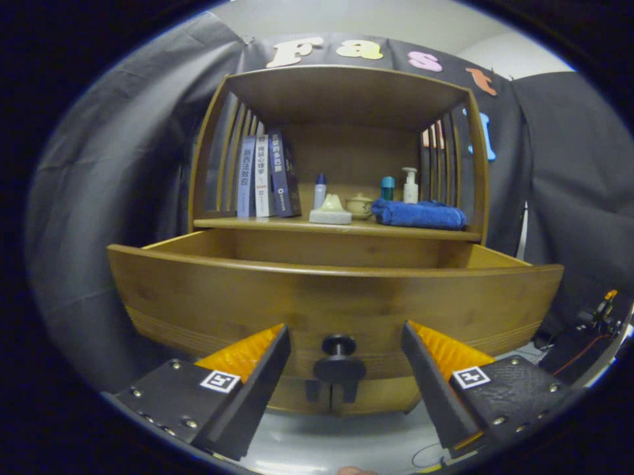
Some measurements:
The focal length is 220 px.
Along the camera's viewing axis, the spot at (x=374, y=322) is 14.9 cm out.
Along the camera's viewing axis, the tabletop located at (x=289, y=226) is 33.4 cm out.
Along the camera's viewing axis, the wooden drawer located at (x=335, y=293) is 14.9 cm out.
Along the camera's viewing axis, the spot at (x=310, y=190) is 68.3 cm out.
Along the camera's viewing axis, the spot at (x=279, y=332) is 13.2 cm out.
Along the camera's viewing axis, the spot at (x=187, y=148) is 67.9 cm out.
